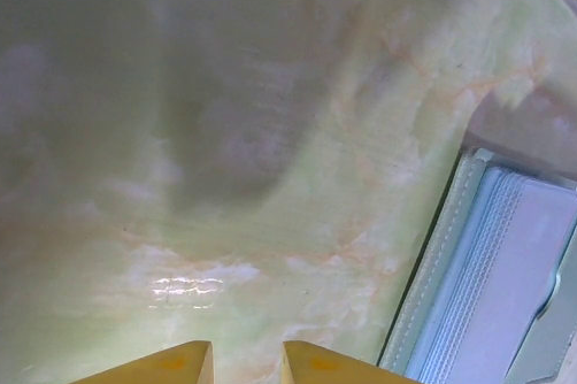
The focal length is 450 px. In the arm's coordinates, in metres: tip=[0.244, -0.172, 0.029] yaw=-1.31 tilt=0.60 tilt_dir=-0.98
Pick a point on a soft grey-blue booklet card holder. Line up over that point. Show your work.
Soft grey-blue booklet card holder: pixel (510, 271)
Going straight down, the gripper lands at: (206, 295)
Offset right in the picture ≈ 0.118 m
Offset up in the picture ≈ -0.020 m (measured parallel to the ground, though from here the point appears above the landing spot)
Picture right, in the arm's axes = (cos(yaw), sin(yaw)) = (cos(-1.31), sin(-1.31)) = (0.258, -0.966)
Picture up, in the arm's axes = (-sin(yaw), cos(yaw)) = (0.966, 0.258)
Move = offset right · picture right + offset up · picture up = 0.118 · (0.258, -0.966) + (-0.020) · (0.966, 0.258) = (0.011, -0.119) m
Target = tip + move = (0.244, -0.172) + (0.011, -0.119) = (0.255, -0.291) m
Distance to move = √(0.011² + (-0.119)²) = 0.120 m
Lined up already (within 0.02 m)? 0.120 ≥ 0.02, so no
